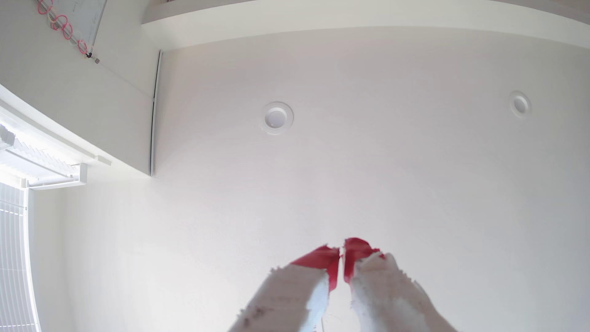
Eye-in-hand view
Using depth, how far is pixel (366, 28) from pixel (231, 224), in mm? Roughly is fine. Just the number.
556

What's the distance from my viewpoint to pixel (395, 205), in mm? Roughly is fine. Just the number.
768

camera to pixel (366, 28) longer than camera to pixel (539, 286)? (Y/N)
Y

Less than 1400 mm between the lens and pixel (377, 52)? (Y/N)
Y

